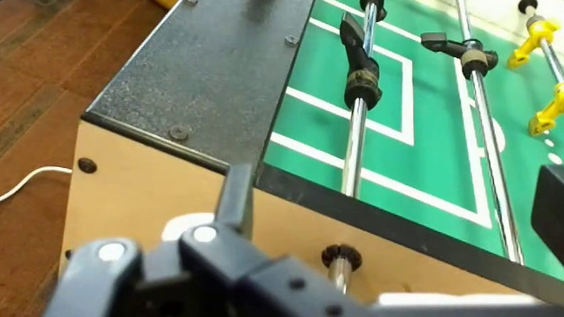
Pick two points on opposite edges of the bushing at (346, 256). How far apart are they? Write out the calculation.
Actual span ≈ 2.8 cm
Edge pixels: (321, 253), (361, 259)
Span in pixels = √((361 − 321)² + (259 − 253)²) = 40 px
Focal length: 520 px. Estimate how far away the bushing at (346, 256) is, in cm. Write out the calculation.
Distance from the camera = focal length × actual span / span in pixels = 520 × 2.8 / 40 = 36.4 cm
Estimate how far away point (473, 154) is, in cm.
70.1
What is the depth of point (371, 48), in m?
0.62
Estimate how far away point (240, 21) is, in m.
0.49
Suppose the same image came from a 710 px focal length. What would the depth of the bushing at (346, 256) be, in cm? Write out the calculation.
Distance from the camera = focal length × actual span / span in pixels = 710 × 2.8 / 40 = 49.7 cm
